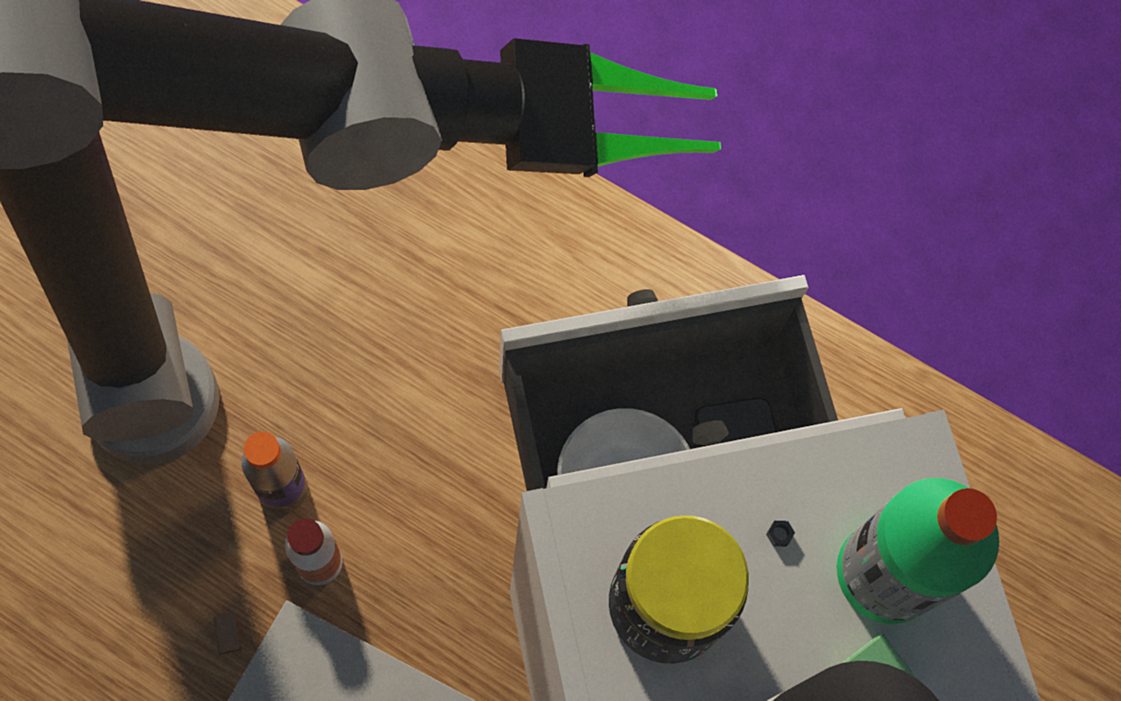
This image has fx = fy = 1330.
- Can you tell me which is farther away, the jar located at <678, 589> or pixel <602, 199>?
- Pixel <602, 199>.
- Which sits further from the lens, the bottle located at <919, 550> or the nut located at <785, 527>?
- The nut.
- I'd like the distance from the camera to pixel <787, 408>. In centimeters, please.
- 119.1cm.
